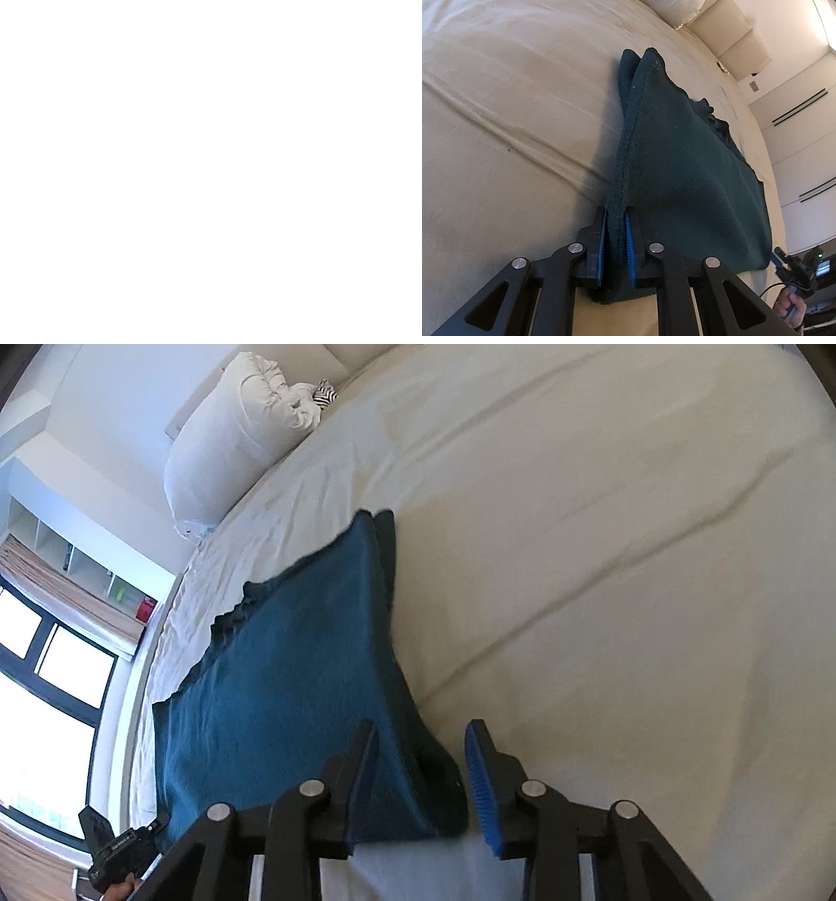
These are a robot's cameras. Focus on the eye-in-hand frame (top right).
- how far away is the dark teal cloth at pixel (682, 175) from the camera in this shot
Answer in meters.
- Looks like 0.179 m.
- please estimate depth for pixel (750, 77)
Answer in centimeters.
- Pixel (750, 77) sits about 197.4 cm away.
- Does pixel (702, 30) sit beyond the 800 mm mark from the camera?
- yes
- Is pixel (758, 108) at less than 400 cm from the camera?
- yes
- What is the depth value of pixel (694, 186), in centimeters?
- About 18.6 cm from the camera.
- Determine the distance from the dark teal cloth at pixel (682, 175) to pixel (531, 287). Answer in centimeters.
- Best guess: 16.0 cm.
